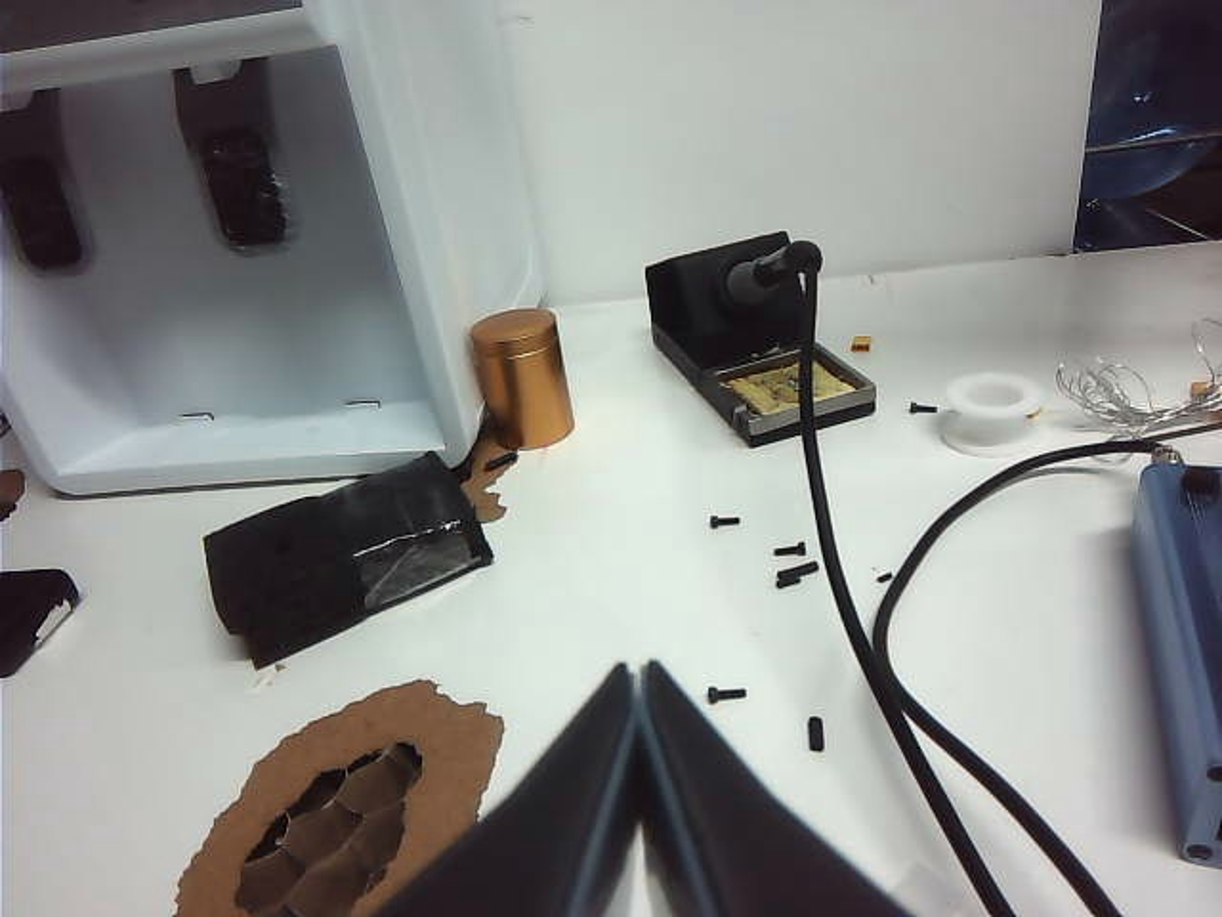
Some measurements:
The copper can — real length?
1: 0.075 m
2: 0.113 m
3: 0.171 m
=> 1
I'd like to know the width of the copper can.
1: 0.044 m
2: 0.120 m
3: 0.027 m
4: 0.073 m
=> 1
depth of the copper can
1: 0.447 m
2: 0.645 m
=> 1
